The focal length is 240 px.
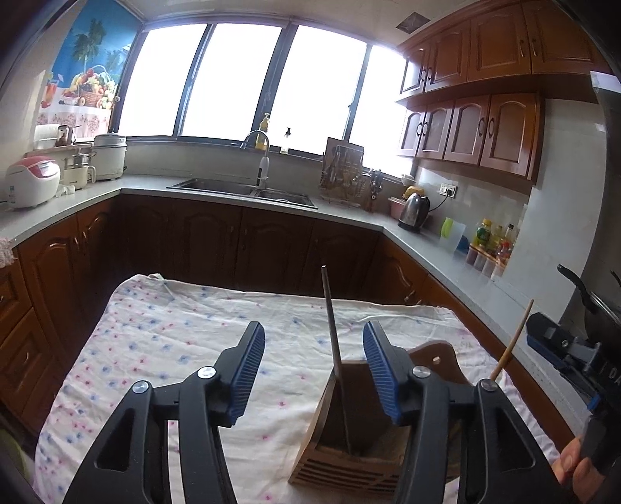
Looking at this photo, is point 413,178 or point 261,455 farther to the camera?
point 413,178

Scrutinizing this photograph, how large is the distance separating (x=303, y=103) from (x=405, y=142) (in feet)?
2.682

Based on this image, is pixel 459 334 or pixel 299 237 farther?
pixel 299 237

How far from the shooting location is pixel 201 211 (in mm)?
1031

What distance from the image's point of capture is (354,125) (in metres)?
1.632

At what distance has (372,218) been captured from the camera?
1.341 m

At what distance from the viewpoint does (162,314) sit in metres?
0.342

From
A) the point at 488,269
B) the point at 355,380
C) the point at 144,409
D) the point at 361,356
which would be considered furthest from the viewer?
the point at 488,269

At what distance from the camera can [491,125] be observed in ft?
2.422

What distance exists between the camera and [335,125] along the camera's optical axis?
1615 millimetres

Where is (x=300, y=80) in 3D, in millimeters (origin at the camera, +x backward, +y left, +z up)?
(-1416, 108, 1414)

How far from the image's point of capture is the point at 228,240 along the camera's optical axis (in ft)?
3.686

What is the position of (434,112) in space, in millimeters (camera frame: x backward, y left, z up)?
(-1166, -775, 991)

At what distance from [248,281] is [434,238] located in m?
1.087

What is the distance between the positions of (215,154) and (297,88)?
0.794m

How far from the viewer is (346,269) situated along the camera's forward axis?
129.7cm

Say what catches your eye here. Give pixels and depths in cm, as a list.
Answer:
- wooden utensil holder (349, 458): 12.2 cm
- L-shaped grey countertop (220, 199): 102.3 cm
- floral tablecloth (163, 341): 29.3 cm
- light wooden chopstick (512, 341): 14.7 cm
- dark chopstick (333, 341): 16.8 cm

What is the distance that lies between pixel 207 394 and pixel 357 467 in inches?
5.30
